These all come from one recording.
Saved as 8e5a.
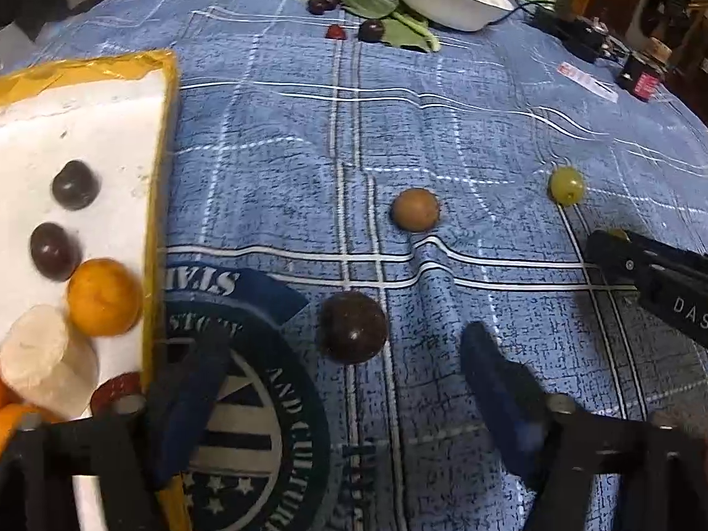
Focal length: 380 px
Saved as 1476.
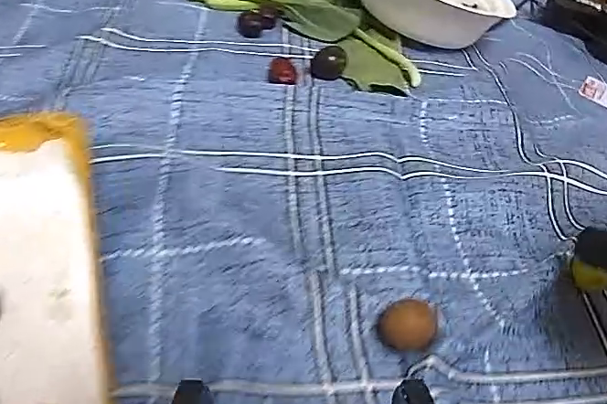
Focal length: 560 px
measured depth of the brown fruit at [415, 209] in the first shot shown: 0.176 metres
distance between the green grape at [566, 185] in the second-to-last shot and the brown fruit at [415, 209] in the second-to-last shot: 0.113 metres
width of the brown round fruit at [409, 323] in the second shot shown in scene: 0.026 metres
